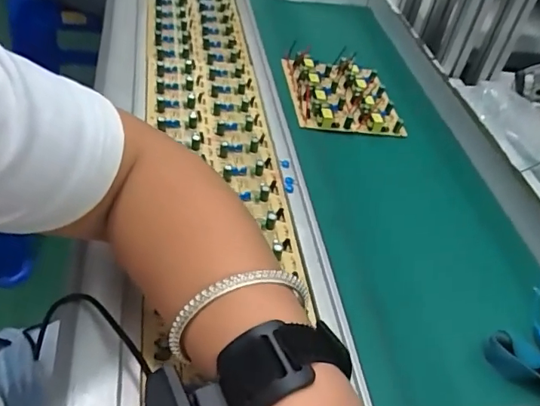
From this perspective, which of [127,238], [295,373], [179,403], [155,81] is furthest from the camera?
[155,81]

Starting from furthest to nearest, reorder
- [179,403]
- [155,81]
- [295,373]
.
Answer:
1. [155,81]
2. [179,403]
3. [295,373]

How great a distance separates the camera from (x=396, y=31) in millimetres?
765

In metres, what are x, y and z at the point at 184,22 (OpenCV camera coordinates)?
(-0.110, -0.235, 0.679)

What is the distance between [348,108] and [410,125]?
0.072 metres

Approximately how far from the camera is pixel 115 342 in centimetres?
31.1

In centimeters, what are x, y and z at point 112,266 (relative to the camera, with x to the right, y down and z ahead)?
(-11.0, 4.5, 35.6)

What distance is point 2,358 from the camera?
44.2cm

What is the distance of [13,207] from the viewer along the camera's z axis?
25.0 centimetres

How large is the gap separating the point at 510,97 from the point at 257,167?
517 millimetres

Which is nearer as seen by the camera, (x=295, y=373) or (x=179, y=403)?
(x=295, y=373)

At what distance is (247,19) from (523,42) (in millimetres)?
731

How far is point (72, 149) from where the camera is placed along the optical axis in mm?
256

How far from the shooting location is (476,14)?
0.877m

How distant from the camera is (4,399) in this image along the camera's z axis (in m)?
0.406

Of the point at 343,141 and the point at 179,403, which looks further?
the point at 343,141

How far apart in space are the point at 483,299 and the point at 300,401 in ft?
1.174

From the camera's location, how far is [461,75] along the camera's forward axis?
93.8 centimetres

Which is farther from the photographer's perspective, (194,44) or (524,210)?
(194,44)

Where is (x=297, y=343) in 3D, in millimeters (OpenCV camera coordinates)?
(12, 59, 204)

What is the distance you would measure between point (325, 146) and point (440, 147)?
11.7 cm

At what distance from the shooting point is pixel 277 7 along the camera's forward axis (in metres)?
0.796

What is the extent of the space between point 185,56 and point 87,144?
38.6 centimetres
